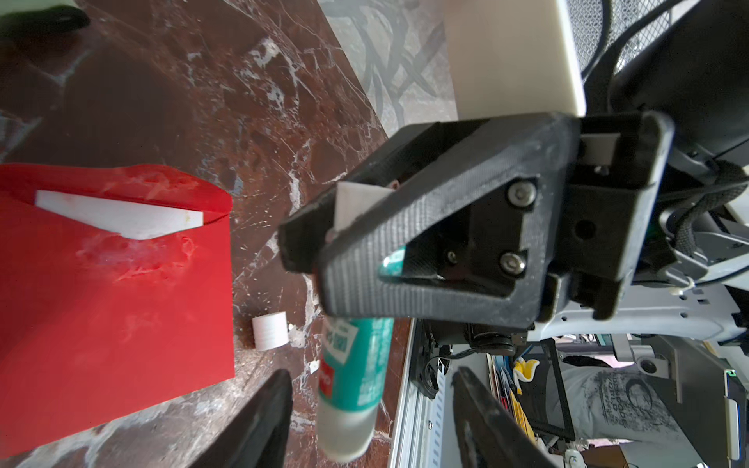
(1) how far do I still have to push forward to be even with the red envelope
Use mm. No need to be exact.
Solution: 43 mm
(2) The red envelope sideways from the fingers: how far? Use mm. No need to be exact.
Solution: left by 140 mm
